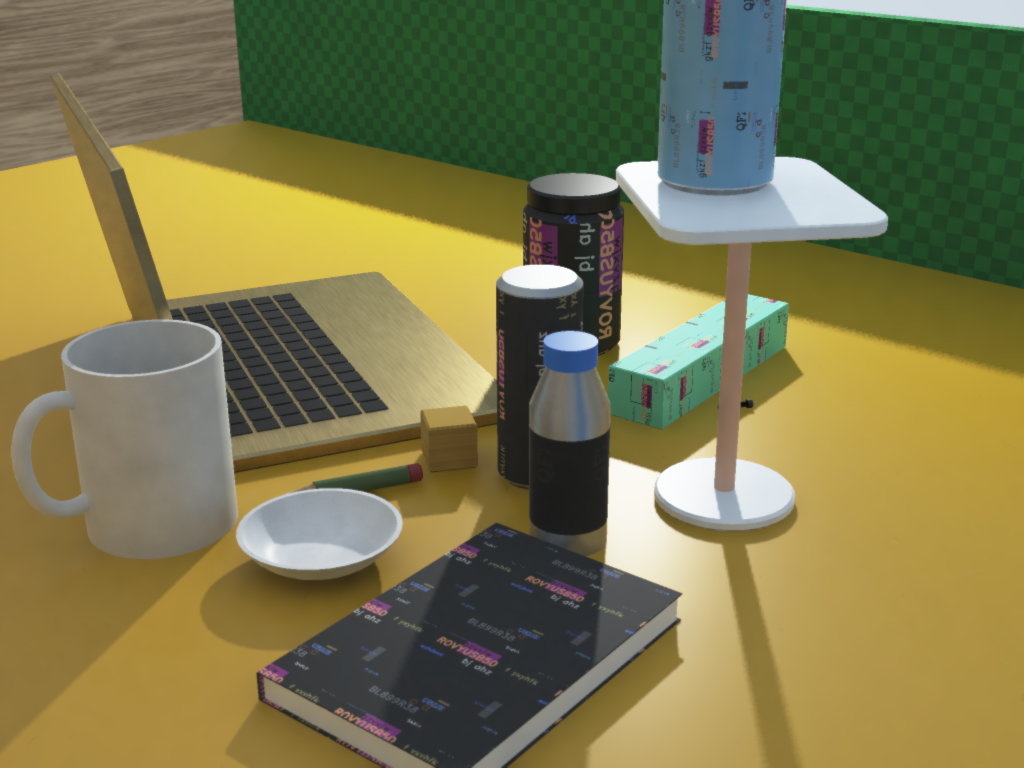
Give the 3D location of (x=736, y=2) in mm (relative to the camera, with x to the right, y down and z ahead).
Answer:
(117, -199, 697)

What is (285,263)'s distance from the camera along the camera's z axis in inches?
49.79

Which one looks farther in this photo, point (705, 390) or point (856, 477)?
point (705, 390)

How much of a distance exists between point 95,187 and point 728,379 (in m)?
0.482

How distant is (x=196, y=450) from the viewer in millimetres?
754

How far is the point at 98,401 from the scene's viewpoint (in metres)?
0.730

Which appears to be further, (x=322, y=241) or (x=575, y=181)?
(x=322, y=241)

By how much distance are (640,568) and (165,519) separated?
270 mm

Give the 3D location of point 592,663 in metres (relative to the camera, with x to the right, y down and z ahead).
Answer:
(0.039, 0.134, 0.641)

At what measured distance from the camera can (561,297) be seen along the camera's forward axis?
78.9 centimetres

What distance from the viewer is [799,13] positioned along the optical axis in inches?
49.26

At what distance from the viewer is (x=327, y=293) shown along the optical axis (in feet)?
3.770

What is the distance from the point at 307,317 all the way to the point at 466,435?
286mm

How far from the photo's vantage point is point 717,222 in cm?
69.3

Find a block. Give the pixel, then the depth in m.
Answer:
[449, 438], 0.856 m

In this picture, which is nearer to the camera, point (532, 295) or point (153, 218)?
point (532, 295)

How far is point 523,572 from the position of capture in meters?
0.718

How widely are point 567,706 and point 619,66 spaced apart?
3.015 feet

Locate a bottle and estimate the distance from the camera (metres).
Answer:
(569, 446), 0.736 metres
